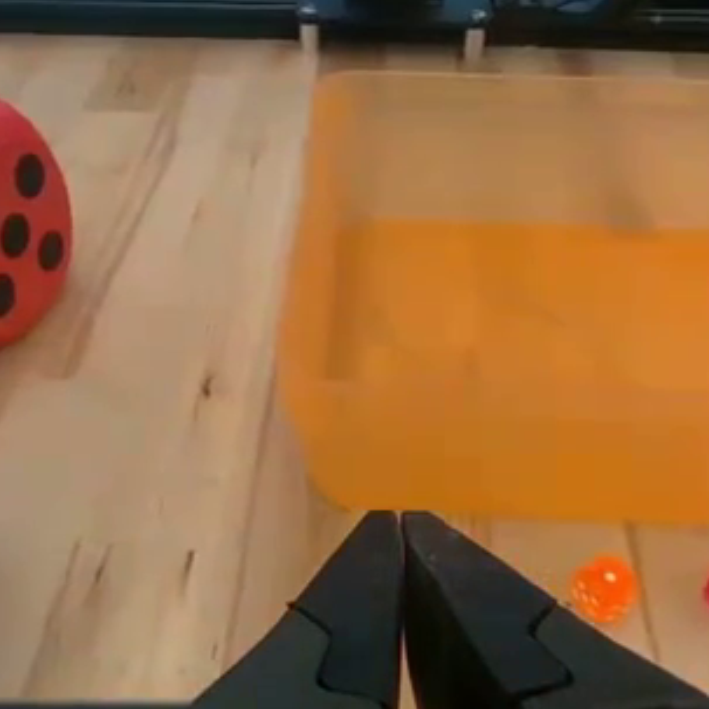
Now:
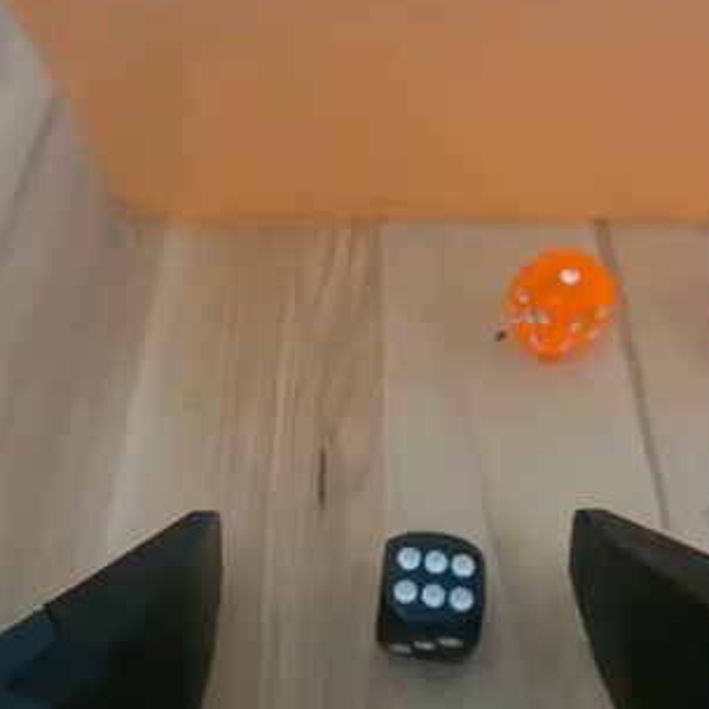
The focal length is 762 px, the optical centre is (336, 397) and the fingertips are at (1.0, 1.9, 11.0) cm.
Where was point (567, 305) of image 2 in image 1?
[609, 593]
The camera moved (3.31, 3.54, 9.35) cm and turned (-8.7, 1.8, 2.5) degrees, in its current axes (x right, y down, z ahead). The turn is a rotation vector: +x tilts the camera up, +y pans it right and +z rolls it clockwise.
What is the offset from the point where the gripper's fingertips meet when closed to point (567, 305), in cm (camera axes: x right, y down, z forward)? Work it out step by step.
Match in image 1: (609, 593)
Lens distortion: small
With the camera's turn undone = (609, 593) rotated by (8.7, -1.8, -2.5) degrees = (581, 461)
Parallax in y = 461 - 305 = 156 px
Pixels from centre = 461 - 397 = 64 px
Depth = (focal length * move down - pixels from centre * move ahead) / parallax = (762 * 3.54 - 64 * 9.35) / 156 = (2697.48 - 598.4) / 156 = 2099.08 / 156 = 13.5 cm
Right of the camera = (x - centre x) * depth / focal length = (567 - 336) * 13.5 / 762 = 4.1 cm
Down from the camera = (y - centre y) * depth / focal length = (305 - 397) * 13.5 / 762 = -1.6 cm
From the fingertips = (right, down, depth) - fingertips = (4.1, -1.6, 13.5) - (1.0, 1.9, 11.0) = (3.1, -3.5, 2.5) cm
Between the fingers? no
